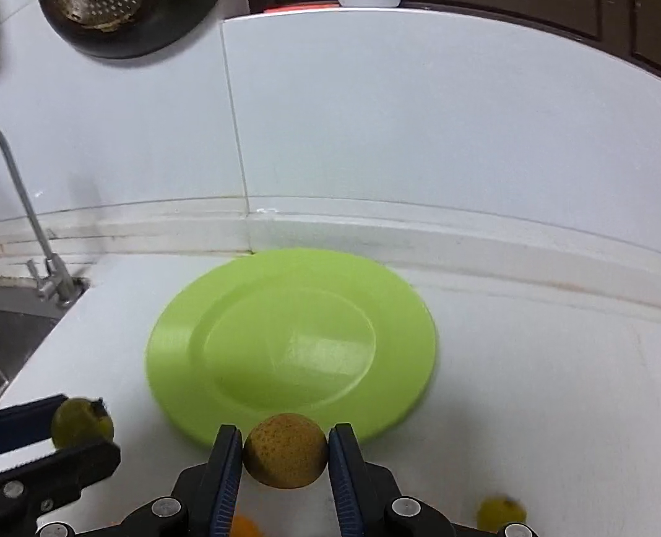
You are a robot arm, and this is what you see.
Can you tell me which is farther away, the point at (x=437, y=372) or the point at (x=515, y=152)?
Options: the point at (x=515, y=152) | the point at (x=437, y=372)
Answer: the point at (x=515, y=152)
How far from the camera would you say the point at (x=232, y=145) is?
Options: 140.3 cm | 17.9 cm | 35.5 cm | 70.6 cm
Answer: 35.5 cm
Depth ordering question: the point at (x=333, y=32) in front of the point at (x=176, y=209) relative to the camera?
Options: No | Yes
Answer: Yes
